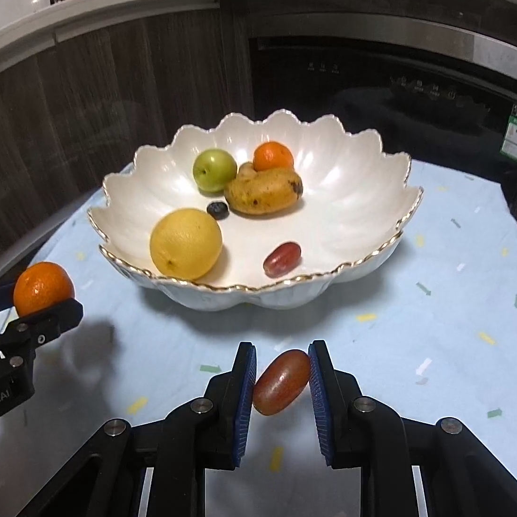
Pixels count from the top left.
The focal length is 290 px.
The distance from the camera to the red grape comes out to 4.2 inches.
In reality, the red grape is 0.7 inches wide.
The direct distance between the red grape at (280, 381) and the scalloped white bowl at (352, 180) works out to 9.5 inches.
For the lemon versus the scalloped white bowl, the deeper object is the scalloped white bowl.
